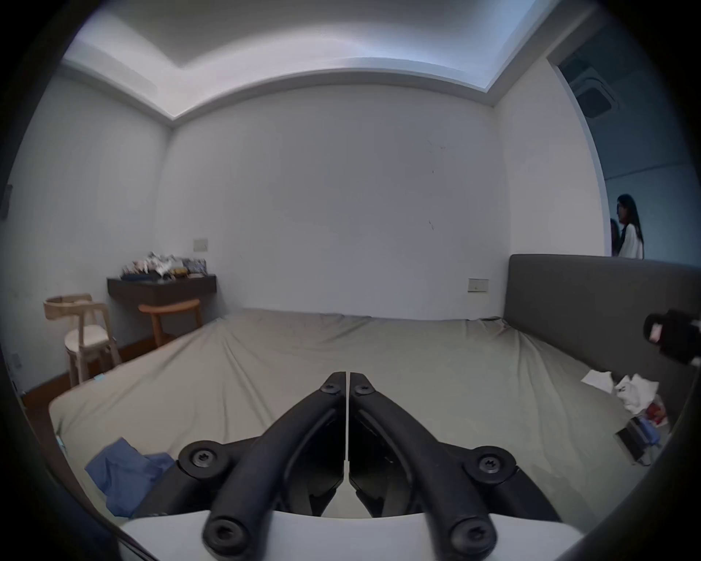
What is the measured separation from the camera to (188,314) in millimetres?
1112

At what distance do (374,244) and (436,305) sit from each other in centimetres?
60.2

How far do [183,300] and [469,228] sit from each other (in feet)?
6.700

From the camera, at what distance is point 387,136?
49.44 inches

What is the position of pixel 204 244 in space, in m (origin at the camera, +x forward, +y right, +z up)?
(1.435, -1.219, 0.305)

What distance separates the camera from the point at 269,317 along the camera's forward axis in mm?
1271

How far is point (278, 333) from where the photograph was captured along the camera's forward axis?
3.374 ft

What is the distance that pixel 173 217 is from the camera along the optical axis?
1423 millimetres

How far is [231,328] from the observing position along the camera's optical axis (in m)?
1.025

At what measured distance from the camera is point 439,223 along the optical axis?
4.294ft

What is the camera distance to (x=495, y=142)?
1.183 m

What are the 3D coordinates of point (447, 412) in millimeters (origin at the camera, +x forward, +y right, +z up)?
(470, 271, -369)

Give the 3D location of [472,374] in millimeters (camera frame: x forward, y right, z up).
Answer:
(651, 463, -354)

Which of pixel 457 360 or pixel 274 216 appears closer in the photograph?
pixel 457 360

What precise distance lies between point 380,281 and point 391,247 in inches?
9.44

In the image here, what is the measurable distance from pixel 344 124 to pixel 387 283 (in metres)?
1.221

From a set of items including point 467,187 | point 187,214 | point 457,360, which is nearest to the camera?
point 457,360

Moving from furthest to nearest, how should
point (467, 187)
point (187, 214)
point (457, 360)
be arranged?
point (187, 214), point (467, 187), point (457, 360)

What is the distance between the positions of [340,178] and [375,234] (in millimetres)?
459

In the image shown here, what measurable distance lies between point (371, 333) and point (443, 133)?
1.531 m

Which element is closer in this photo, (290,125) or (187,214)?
(290,125)

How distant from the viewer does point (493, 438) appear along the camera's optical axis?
1.093 ft
